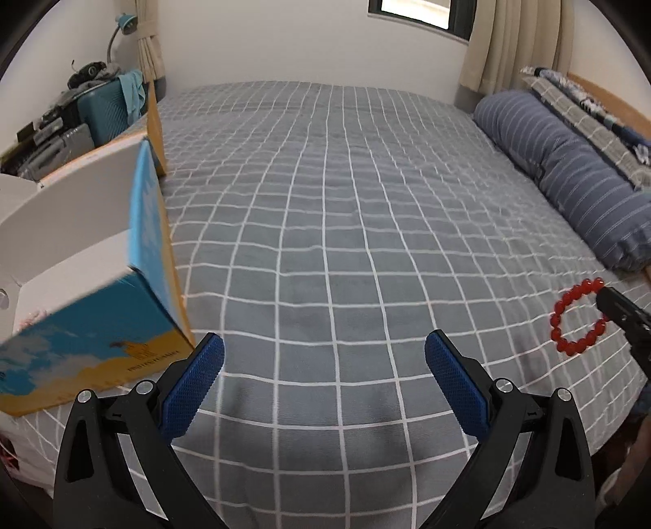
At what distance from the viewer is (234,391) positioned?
16.9cm

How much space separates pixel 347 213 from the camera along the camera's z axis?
12.95 inches

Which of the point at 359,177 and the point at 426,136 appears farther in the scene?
the point at 426,136

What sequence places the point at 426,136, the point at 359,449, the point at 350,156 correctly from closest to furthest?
the point at 359,449 < the point at 350,156 < the point at 426,136

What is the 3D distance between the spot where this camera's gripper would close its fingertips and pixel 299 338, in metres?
0.082

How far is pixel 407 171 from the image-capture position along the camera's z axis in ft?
1.508

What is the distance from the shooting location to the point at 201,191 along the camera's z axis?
34.8 cm

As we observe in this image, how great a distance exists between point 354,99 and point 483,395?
1009 millimetres

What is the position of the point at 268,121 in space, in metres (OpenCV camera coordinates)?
(-0.162, -0.427, 0.631)

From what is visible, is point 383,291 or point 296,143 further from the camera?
point 296,143

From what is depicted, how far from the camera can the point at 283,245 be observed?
275mm

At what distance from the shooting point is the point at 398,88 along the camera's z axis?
89.8 cm

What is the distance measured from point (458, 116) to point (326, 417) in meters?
1.184

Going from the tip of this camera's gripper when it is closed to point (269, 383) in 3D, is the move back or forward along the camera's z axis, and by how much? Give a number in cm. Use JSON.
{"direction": "forward", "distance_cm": 4.6}

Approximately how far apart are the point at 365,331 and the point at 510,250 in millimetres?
284

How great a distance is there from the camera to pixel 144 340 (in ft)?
0.444

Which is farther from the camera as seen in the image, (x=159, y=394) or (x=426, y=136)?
(x=426, y=136)

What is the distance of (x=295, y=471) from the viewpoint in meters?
0.131

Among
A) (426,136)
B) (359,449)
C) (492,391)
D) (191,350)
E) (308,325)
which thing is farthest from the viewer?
(426,136)

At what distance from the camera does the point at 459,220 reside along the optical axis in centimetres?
34.6

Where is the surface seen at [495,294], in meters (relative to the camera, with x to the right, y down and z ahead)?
(0.208, 0.033, 0.251)

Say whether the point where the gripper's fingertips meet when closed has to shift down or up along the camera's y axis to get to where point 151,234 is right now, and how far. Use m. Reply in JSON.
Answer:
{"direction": "up", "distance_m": 0.060}

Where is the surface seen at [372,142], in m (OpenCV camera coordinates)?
(0.123, -0.312, 0.562)

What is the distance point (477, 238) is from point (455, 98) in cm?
106.4

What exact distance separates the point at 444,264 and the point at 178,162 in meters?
0.534

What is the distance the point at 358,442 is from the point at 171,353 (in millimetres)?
158

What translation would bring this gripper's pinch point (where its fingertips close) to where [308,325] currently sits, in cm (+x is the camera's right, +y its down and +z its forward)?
(-1.3, 1.6, 8.3)
